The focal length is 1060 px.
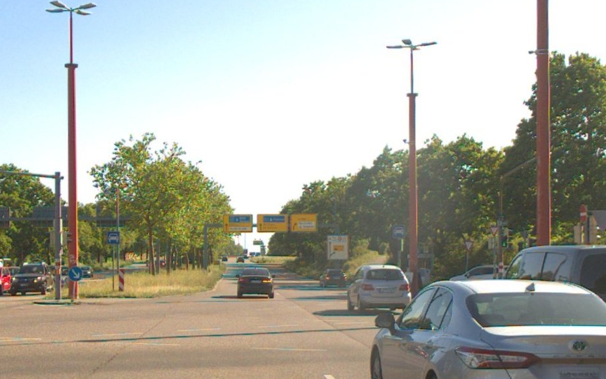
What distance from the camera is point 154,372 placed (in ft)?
50.0

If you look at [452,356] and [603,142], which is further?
[603,142]

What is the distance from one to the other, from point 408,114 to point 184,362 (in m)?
40.4

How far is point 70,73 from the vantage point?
47671 millimetres

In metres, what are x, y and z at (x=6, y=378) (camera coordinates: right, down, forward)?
(-4.11, 2.48, 14.28)

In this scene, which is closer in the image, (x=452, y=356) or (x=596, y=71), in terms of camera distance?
(x=452, y=356)

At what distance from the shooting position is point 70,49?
1879 inches

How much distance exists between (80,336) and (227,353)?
530 centimetres

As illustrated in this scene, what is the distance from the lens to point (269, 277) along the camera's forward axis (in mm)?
51292

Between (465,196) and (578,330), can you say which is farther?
(465,196)

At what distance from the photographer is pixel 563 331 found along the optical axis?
8.23 meters

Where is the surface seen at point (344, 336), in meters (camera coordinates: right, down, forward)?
(0.93, 3.13, 23.68)

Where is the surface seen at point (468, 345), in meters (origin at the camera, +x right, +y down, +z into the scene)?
(1.34, 1.21, 8.64)

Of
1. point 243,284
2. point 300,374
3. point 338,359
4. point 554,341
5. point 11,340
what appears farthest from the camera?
point 243,284

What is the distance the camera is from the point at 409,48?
56.1 metres

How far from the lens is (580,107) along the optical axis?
66847 millimetres

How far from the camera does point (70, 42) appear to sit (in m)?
47.8

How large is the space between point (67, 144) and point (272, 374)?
3407 cm

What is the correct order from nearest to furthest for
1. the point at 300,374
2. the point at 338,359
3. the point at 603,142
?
the point at 300,374, the point at 338,359, the point at 603,142

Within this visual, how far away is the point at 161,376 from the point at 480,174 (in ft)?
198

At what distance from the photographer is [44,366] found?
1602 cm

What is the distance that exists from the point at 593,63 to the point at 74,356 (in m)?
55.8

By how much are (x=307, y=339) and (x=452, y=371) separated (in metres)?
13.9
